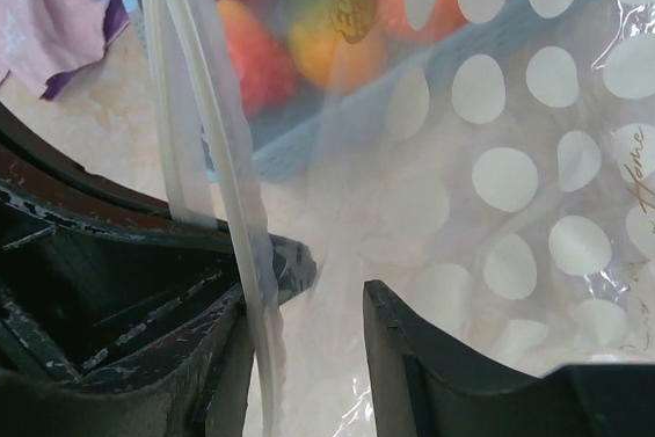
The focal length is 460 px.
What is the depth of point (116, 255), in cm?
12.5
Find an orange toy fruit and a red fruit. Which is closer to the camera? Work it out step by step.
Orange toy fruit: at (445, 20), depth ≈ 27.5 cm
Red fruit: at (262, 63), depth ≈ 31.4 cm
Comparison: 27.5 < 31.4
Closer to the camera: orange toy fruit
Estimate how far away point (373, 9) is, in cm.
29.0
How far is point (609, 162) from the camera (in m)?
0.285
